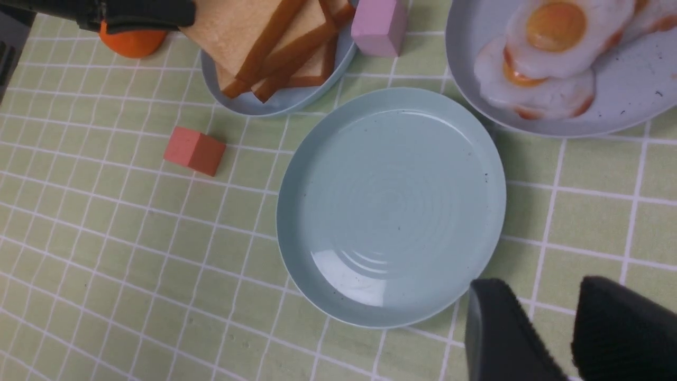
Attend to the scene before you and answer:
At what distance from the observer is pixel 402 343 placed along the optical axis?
13.62 inches

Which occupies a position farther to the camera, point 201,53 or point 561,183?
point 201,53

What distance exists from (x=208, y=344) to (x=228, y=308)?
0.036 meters

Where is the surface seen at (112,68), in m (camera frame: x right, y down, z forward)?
(-0.289, -0.161, 0.592)

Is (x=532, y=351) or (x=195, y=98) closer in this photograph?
(x=532, y=351)

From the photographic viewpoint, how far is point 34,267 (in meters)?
0.565

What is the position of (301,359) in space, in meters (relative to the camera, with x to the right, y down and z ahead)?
(-0.037, 0.126, 0.379)

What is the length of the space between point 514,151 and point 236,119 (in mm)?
269

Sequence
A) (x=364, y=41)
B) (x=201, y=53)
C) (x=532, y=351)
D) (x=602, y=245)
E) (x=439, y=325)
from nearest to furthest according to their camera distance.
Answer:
(x=532, y=351)
(x=602, y=245)
(x=439, y=325)
(x=364, y=41)
(x=201, y=53)

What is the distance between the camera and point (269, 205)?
43.1cm

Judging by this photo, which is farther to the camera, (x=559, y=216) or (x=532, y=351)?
(x=559, y=216)

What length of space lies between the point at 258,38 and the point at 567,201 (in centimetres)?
26.5

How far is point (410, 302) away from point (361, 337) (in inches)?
1.86

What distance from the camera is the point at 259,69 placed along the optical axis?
1.349 feet

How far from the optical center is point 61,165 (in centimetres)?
59.1

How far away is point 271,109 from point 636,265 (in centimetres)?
31.9

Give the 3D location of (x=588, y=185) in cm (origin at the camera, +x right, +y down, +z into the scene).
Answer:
(15.7, -0.9, 31.6)

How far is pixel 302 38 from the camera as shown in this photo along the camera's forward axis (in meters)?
0.398

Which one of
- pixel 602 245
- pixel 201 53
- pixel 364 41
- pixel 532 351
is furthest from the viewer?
pixel 201 53

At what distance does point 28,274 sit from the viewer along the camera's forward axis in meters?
0.567

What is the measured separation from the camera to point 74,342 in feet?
1.649

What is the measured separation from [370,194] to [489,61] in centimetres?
13.5

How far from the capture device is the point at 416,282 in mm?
351
